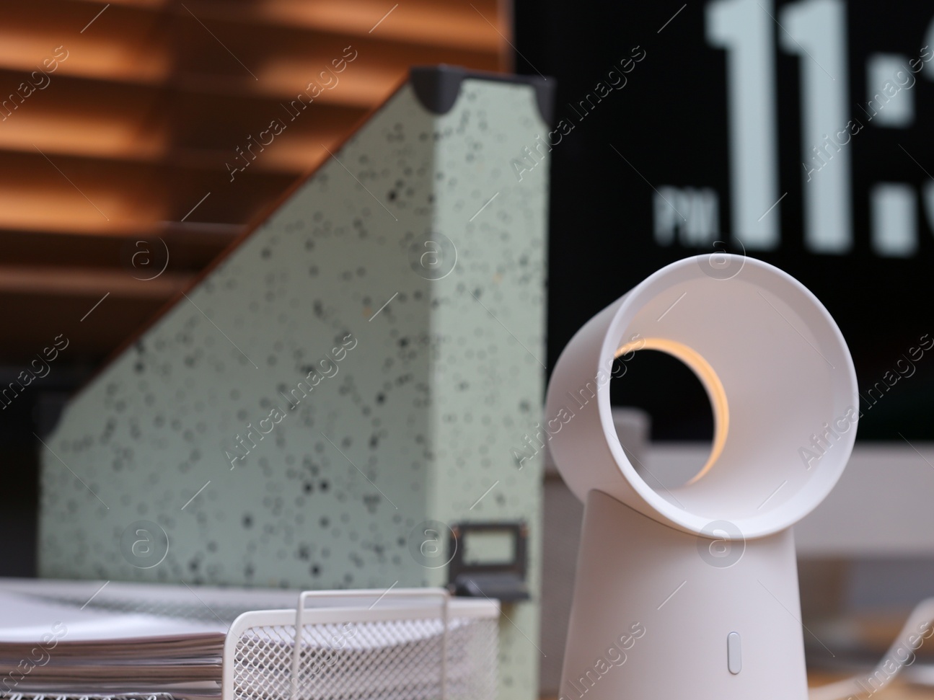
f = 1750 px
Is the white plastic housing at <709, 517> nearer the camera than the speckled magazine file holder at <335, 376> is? Yes
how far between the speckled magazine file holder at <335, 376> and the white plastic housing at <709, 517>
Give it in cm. 21.0
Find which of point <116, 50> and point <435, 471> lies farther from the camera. point <116, 50>
